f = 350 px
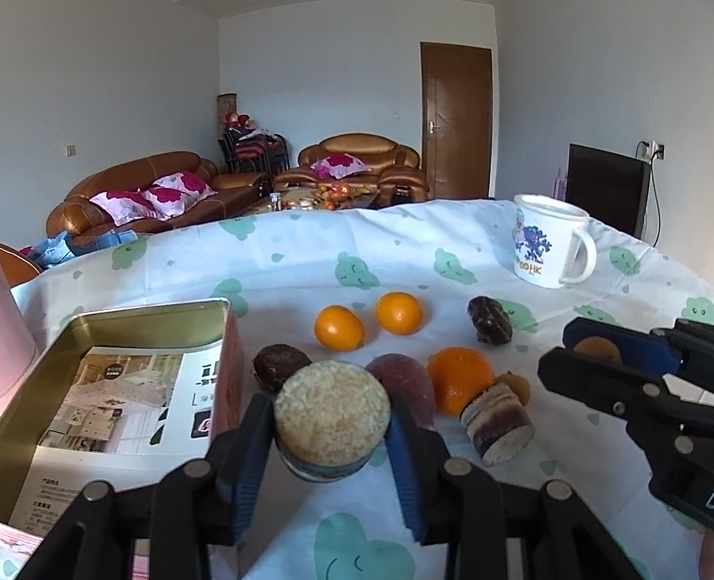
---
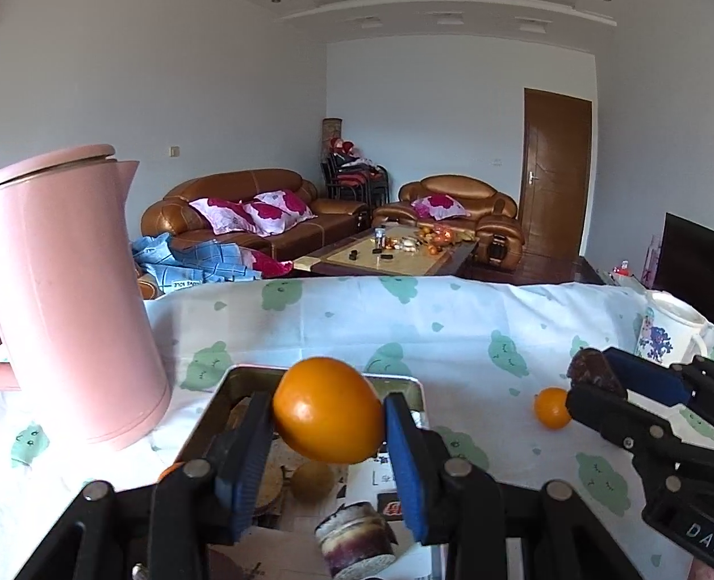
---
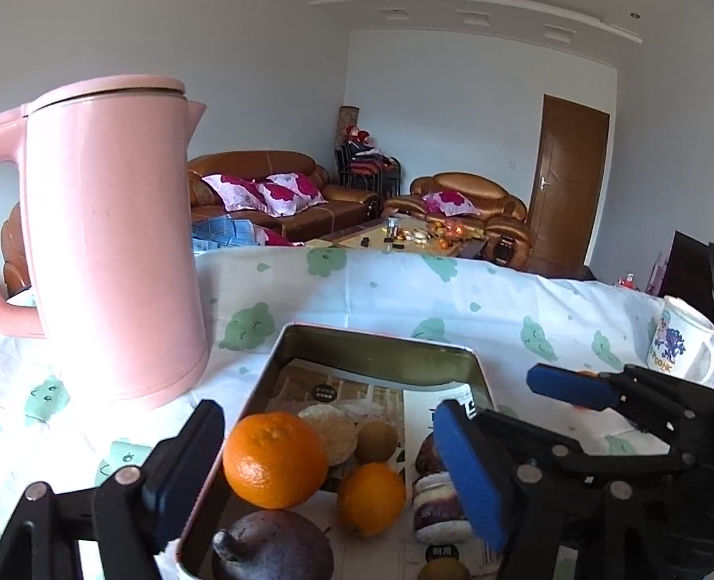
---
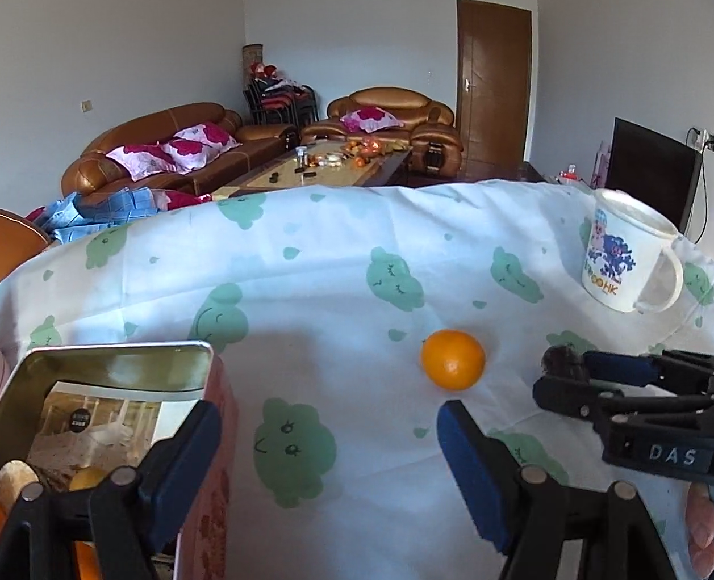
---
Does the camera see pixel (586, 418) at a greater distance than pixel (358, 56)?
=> no
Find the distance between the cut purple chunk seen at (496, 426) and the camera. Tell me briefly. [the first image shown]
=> Maybe 16 centimetres.
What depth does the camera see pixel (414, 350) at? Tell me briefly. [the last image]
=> That's 23 centimetres.
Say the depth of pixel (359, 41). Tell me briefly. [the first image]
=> Around 348 centimetres.
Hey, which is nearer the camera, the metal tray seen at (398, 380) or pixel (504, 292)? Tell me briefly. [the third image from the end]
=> The metal tray seen at (398, 380) is nearer.
